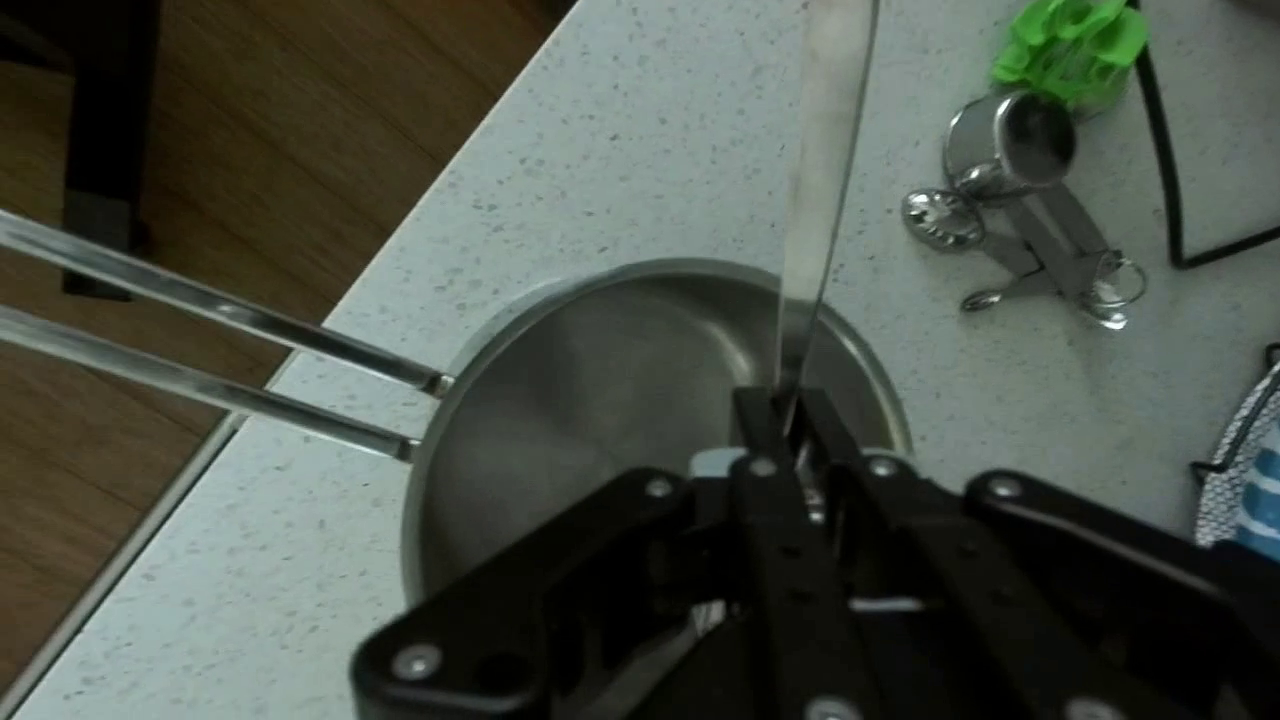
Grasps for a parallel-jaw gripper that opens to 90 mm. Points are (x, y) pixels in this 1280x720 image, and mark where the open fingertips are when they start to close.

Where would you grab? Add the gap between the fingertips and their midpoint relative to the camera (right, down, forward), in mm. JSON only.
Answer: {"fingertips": [[1001, 252], [1077, 195]], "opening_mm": 57, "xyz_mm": [209, -74, 388]}

